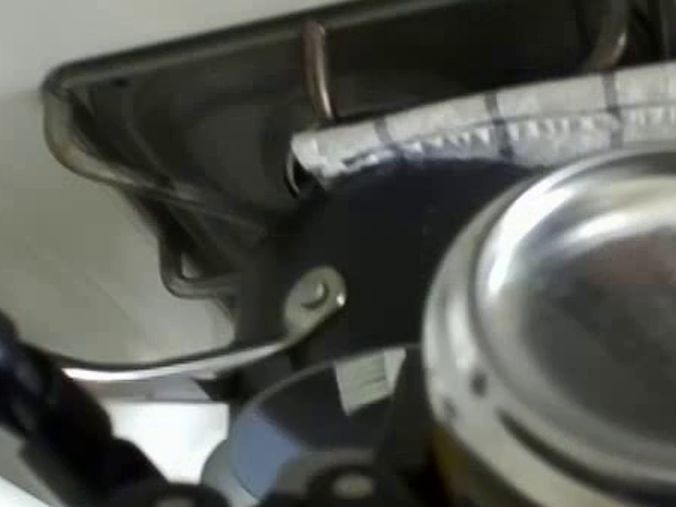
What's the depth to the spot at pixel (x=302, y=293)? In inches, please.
14.0 inches
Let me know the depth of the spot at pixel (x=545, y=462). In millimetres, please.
120 millimetres
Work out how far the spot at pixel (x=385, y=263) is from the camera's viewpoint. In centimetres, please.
35.0 centimetres
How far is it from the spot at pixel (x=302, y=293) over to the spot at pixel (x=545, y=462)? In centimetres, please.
23.9 centimetres
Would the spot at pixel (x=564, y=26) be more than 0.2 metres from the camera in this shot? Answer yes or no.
yes
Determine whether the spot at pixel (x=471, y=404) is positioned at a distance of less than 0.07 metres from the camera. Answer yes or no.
no
